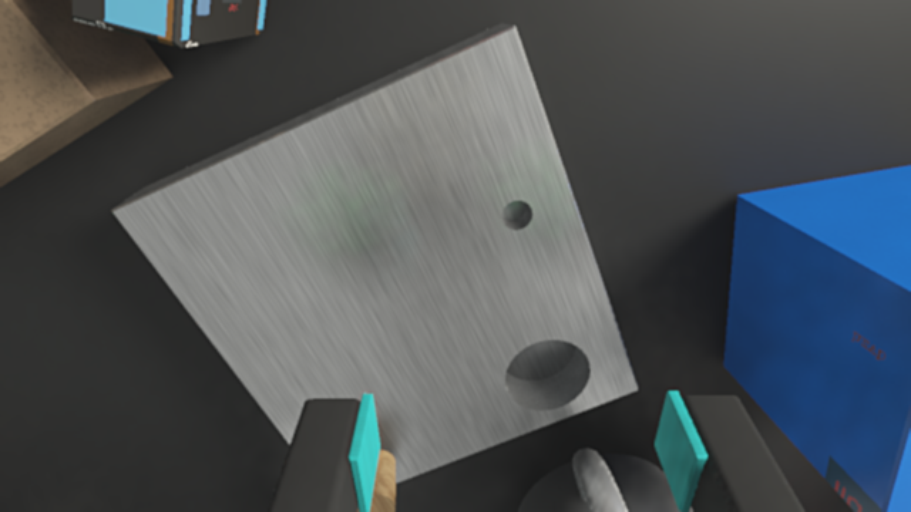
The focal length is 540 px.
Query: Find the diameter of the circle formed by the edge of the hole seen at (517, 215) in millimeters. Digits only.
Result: 9
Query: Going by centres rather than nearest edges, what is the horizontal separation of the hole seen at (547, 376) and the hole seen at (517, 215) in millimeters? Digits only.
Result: 57
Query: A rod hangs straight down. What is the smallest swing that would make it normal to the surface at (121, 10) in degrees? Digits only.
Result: 0
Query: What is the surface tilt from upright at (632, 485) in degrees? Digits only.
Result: 9
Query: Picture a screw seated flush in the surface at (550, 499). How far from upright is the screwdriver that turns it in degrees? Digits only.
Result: 80
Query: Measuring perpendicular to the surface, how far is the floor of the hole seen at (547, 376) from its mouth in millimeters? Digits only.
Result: 16
